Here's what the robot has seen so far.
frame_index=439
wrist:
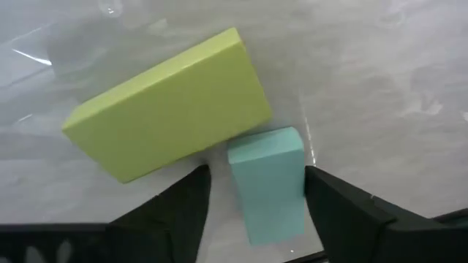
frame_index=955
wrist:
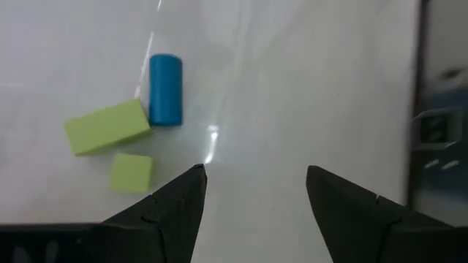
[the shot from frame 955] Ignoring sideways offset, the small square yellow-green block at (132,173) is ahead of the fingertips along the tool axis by 7.0 centimetres.
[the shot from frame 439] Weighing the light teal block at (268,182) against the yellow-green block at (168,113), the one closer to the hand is the light teal block.
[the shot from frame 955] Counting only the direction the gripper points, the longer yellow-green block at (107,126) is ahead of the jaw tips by 8.3 centimetres.
